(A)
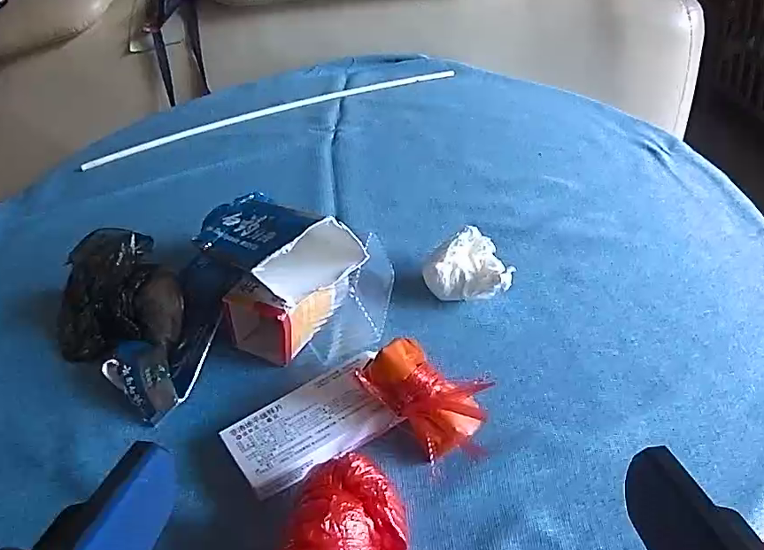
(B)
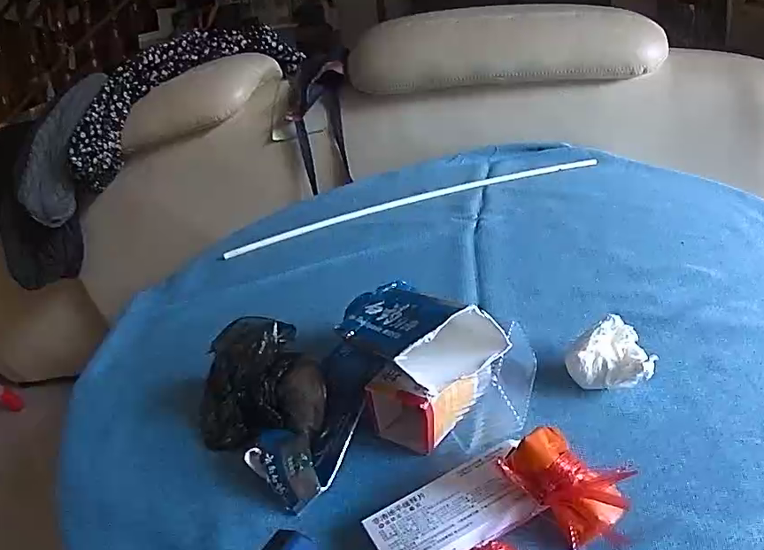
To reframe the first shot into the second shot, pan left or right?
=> left
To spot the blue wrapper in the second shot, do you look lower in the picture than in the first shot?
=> yes
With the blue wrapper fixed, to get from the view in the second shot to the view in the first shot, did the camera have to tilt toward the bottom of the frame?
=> yes
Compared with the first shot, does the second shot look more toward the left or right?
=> left
